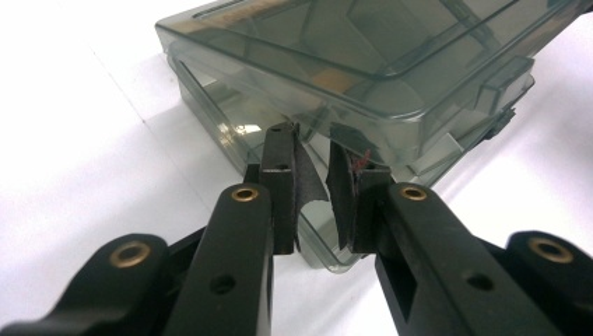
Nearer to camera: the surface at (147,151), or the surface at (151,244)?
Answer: The surface at (151,244).
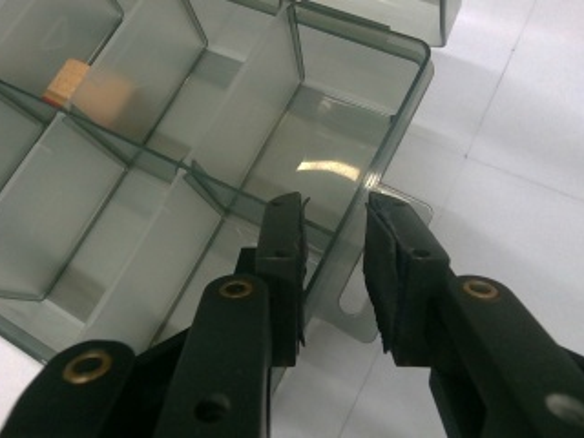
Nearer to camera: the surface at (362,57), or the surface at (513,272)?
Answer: The surface at (513,272).
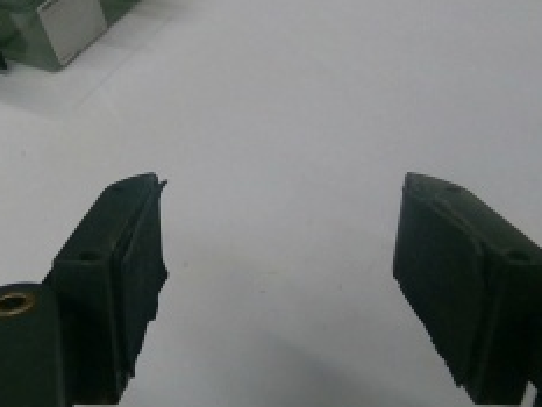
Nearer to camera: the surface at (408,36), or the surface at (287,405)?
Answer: The surface at (287,405).
